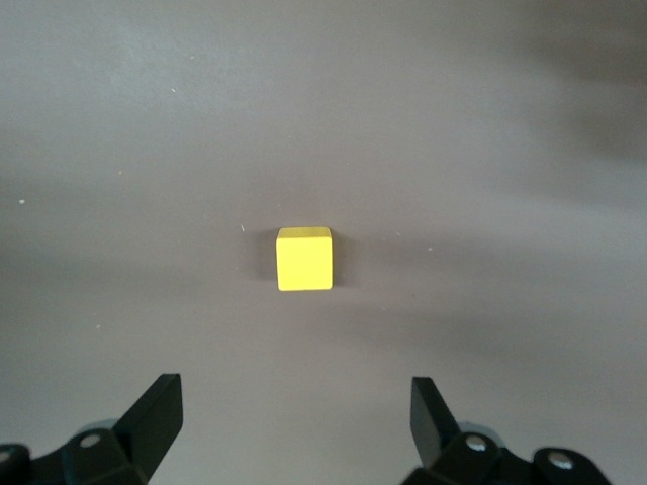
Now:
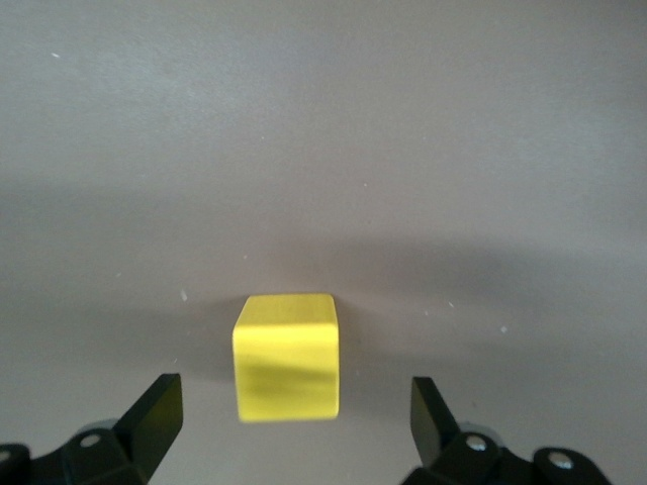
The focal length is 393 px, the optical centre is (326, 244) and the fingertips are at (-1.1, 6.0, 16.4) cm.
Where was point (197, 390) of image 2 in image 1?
[250, 286]
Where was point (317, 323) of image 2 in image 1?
[320, 237]
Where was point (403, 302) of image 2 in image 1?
[370, 232]
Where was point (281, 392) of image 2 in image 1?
[302, 272]
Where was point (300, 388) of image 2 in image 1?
[311, 270]
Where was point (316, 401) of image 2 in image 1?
[320, 278]
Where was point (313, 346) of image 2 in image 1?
[318, 248]
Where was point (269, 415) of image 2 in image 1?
[294, 286]
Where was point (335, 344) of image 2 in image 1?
[330, 248]
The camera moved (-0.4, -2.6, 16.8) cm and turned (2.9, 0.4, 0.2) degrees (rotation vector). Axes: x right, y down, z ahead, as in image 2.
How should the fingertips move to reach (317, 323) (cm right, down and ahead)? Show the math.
Same point in image 1: (320, 237)
Lens distortion: small
Corrected for the turn = (320, 237) rotated by (-2.9, -0.4, -0.2) degrees = (317, 257)
Shift in y = 257 - 323 = -66 px
Pixels from centre = 257 - 244 = 13 px
Depth = (focal length × move down - pixels from centre × move ahead) / shift = (393 × (-2.6) - 13 × 16.8) / (-66) = (-1021.8 - 218.4) / (-66) = -1240.2 / (-66) = 18.8 cm
Right of the camera = (x - centre x) × depth / focal length = (317 - 326) × 18.8 / 393 = -0.4 cm
Down from the camera = (y - centre y) × depth / focal length = (323 - 244) × 18.8 / 393 = 3.8 cm
From the fingertips = (right, down, depth) - fingertips = (-0.4, 3.8, 18.8) - (-1.1, 6.0, 16.4) = (0.7, -2.2, 2.4) cm
Would the fingertips close on that exact spot? no
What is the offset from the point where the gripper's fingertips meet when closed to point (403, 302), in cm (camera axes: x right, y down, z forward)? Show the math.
Same point in image 1: (370, 232)
Lens distortion: small
Corrected for the turn = (370, 232) rotated by (-2.9, -0.4, -0.2) degrees = (367, 252)
Shift in y = 252 - 302 = -50 px
Pixels from centre = 252 - 244 = 8 px
Depth = (focal length × move down - pixels from centre × move ahead) / shift = (393 × (-2.6) - 8 × 16.8) / (-50) = (-1021.8 - 134.4) / (-50) = -1156.2 / (-50) = 23.1 cm
Right of the camera = (x - centre x) × depth / focal length = (403 - 326) × 23.1 / 393 = 4.5 cm
Down from the camera = (y - centre y) × depth / focal length = (302 - 244) × 23.1 / 393 = 3.4 cm
From the fingertips = (right, down, depth) - fingertips = (4.5, 3.4, 23.1) - (-1.1, 6.0, 16.4) = (5.6, -2.6, 6.7) cm
Would the fingertips close on that exact spot? no
